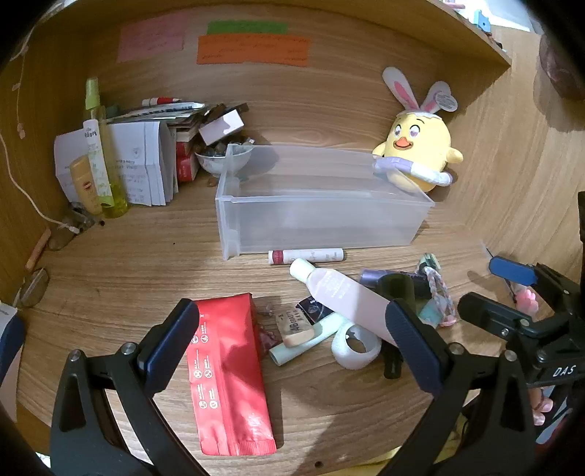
The distance from the surface at (397, 127) to the surface at (193, 204) is 0.413 m.
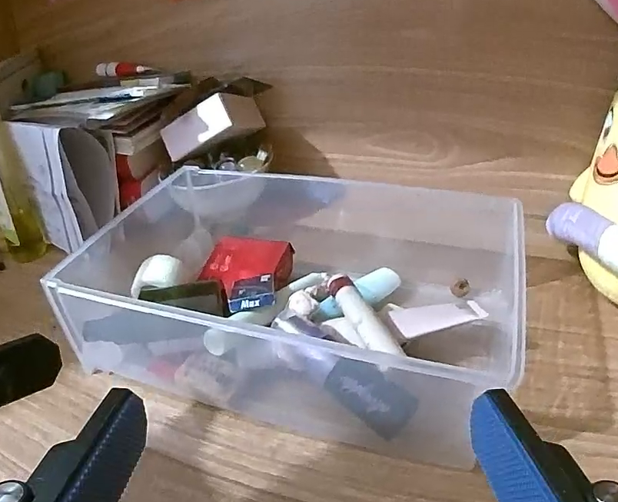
The distance from the surface at (158, 239) to the surface at (157, 31) is 0.249 m.
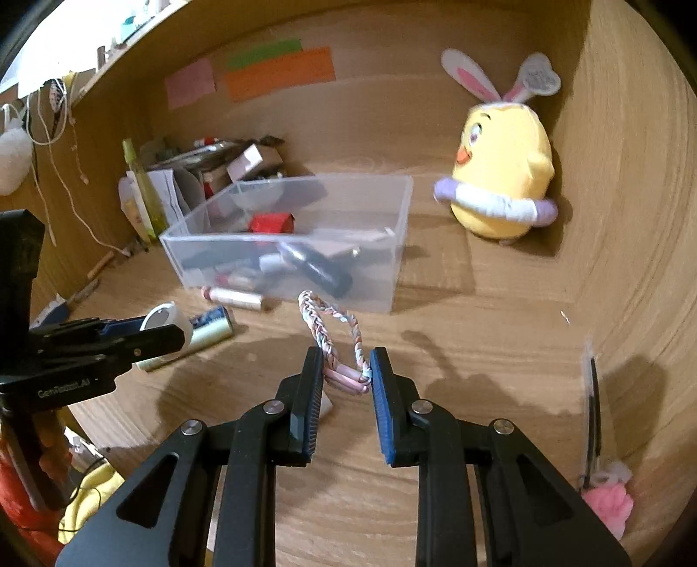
The distance from the surface at (545, 206) to the surface at (521, 254) is 0.080 m.
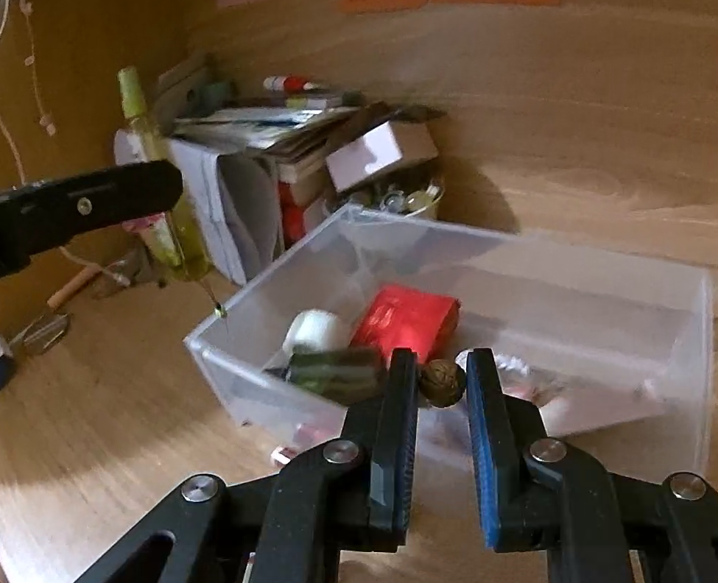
The distance from the surface at (395, 446) to the surface at (535, 149) is 0.341 m.
